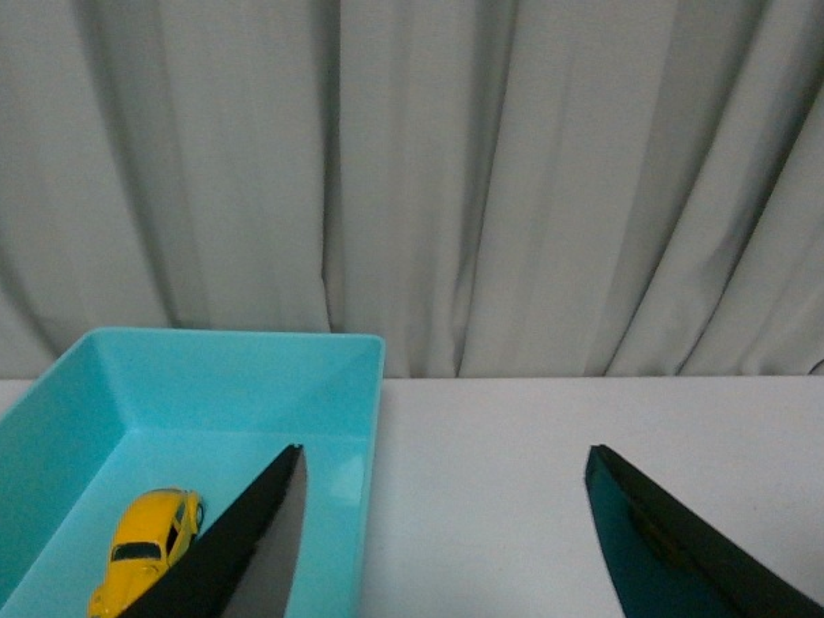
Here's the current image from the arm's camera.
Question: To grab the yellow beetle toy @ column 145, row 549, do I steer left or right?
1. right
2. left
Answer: 2

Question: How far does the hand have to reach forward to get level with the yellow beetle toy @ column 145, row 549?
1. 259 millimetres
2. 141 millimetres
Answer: 2

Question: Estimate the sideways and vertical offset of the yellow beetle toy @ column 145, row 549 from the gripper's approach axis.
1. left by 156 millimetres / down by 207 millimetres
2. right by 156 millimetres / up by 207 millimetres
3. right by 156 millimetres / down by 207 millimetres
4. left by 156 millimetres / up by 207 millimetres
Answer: 1

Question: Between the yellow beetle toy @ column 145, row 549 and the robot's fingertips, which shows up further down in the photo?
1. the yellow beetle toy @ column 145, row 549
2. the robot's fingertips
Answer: 1

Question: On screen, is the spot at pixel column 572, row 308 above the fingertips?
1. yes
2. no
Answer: 1

